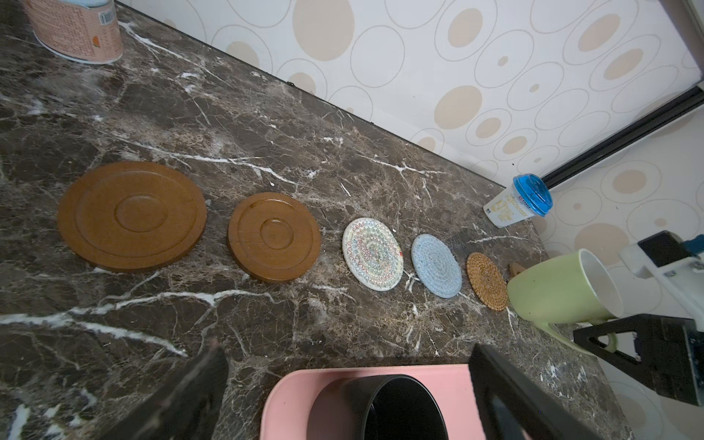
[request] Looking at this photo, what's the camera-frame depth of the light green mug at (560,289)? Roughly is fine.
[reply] 31 cm
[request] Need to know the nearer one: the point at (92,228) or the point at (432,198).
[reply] the point at (92,228)
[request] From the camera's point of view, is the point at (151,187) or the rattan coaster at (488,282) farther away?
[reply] the rattan coaster at (488,282)
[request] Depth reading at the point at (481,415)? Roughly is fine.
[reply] 9 cm
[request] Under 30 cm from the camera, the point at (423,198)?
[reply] no
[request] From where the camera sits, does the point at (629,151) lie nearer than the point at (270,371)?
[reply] no
